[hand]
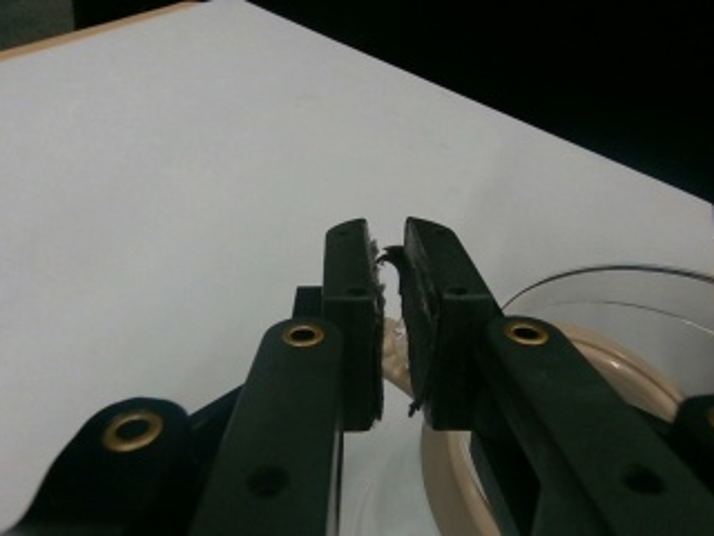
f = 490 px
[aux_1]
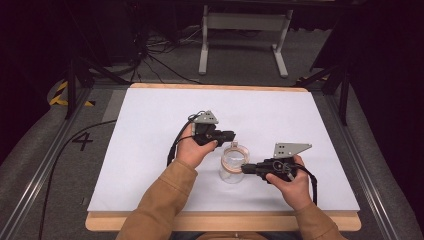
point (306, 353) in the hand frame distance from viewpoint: 70 mm
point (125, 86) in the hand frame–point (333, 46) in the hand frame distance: 221 mm
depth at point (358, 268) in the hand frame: 90 mm
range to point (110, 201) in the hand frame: 263 mm
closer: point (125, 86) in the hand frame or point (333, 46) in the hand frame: Point (125, 86) in the hand frame
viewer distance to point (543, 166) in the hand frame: 410 mm
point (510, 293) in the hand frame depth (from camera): 288 mm
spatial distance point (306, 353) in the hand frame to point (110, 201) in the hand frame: 236 mm
